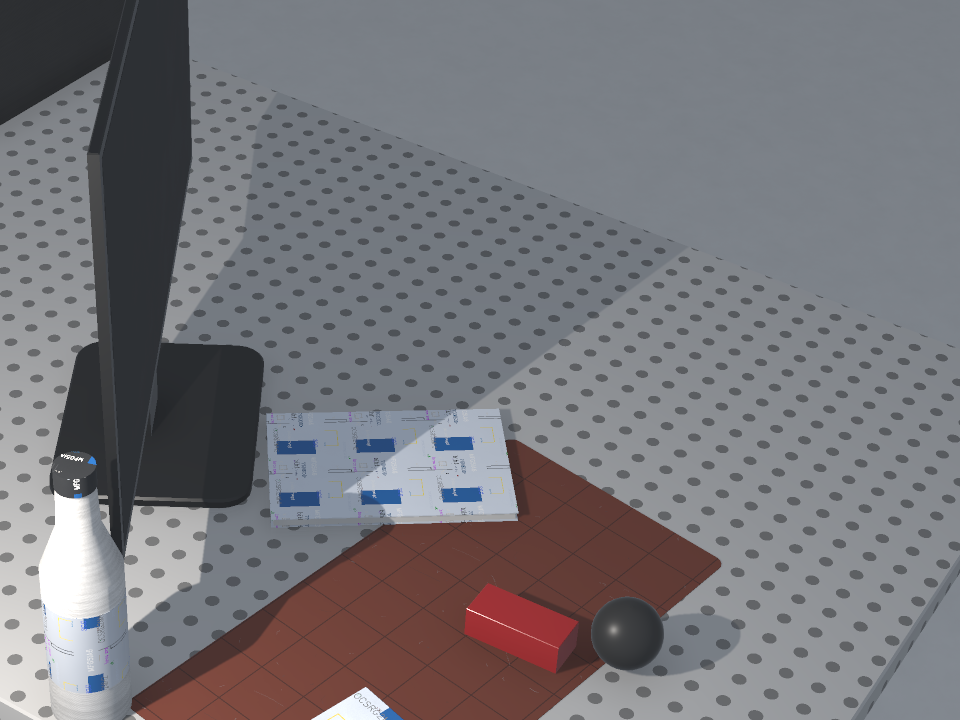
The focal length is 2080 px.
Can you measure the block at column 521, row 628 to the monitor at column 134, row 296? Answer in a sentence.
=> A straight line from the block at column 521, row 628 to the monitor at column 134, row 296 would be 0.39 m long.
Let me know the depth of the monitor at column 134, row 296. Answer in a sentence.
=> The monitor at column 134, row 296 sits 1.55 m from the camera.
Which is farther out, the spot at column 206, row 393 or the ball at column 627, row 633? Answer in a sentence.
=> In terms of distance to the camera, between the spot at column 206, row 393 and the ball at column 627, row 633 the larger belongs to the spot at column 206, row 393.
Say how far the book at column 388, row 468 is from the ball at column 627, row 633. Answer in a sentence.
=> The segment joining the book at column 388, row 468 and the ball at column 627, row 633 has a length of 0.30 m.
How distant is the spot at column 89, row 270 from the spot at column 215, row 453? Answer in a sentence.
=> The straight-line distance between the spot at column 215, row 453 and the spot at column 89, row 270 is 0.32 m.
